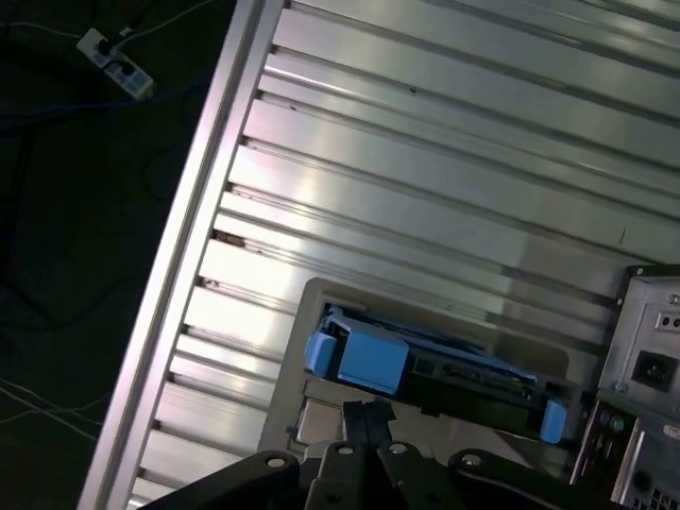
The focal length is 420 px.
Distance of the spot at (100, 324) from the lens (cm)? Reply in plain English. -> The spot at (100, 324) has a depth from the camera of 115.9 cm.
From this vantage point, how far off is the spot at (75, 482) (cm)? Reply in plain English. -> Relative to the camera, the spot at (75, 482) sits at a depth of 115.4 cm.
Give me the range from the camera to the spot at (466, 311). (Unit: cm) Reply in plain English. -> From the lens, the spot at (466, 311) is about 34.0 cm away.
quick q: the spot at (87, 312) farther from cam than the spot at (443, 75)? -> yes
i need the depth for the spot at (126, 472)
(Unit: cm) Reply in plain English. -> In camera coordinates, the spot at (126, 472) has a depth of 33.3 cm.
